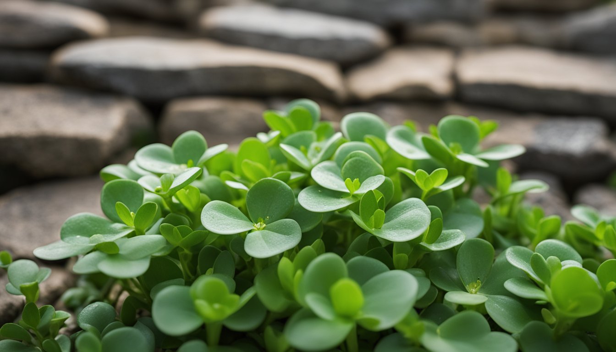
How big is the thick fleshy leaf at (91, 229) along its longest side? 2.8 cm.
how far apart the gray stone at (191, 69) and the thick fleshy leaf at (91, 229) 24.7 cm.
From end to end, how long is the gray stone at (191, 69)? 21.0 cm.
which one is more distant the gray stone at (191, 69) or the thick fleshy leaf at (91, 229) The gray stone.
